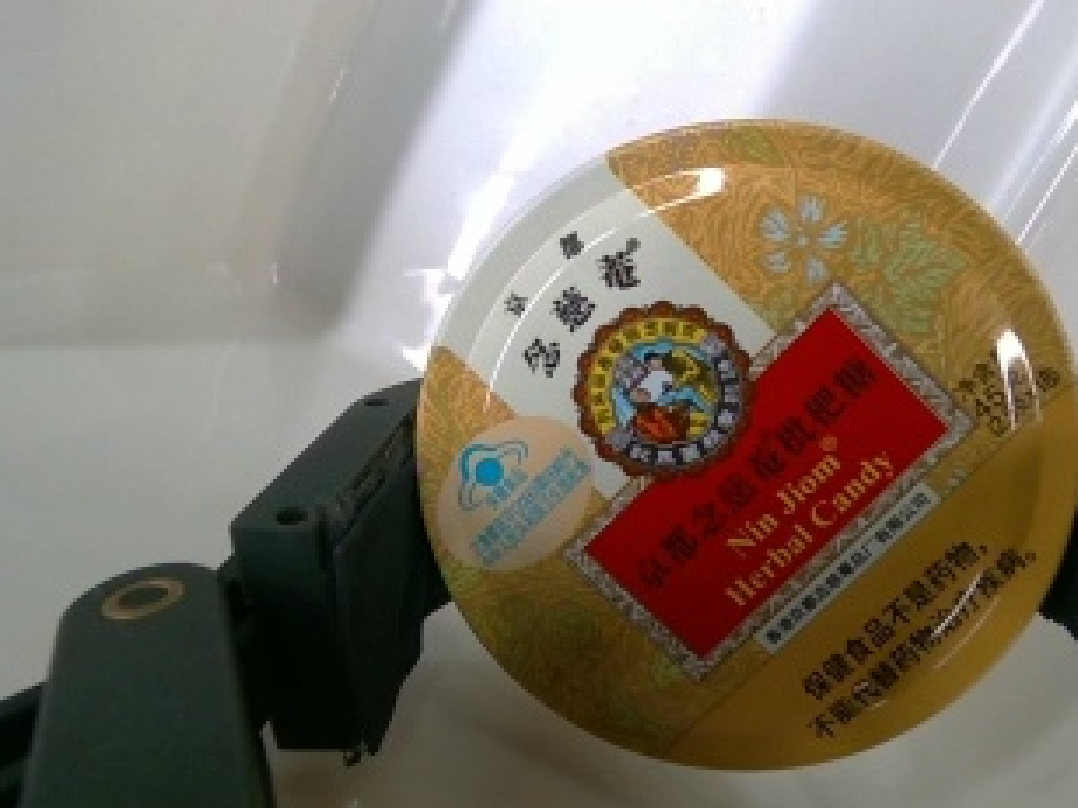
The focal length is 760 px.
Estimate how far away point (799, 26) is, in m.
0.164
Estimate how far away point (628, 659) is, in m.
0.079
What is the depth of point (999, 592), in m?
0.076
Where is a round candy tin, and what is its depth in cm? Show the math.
Location: (750, 410)
Edge pixels: (518, 679), (984, 214)
Size in the image = √((984 − 518)² + (679 − 214)²) = 658 px
Actual size ≈ 6.5 cm
Distance from the camera = focal length × actual size / size in the image = 760 × 6.5 / 658 = 7.5 cm
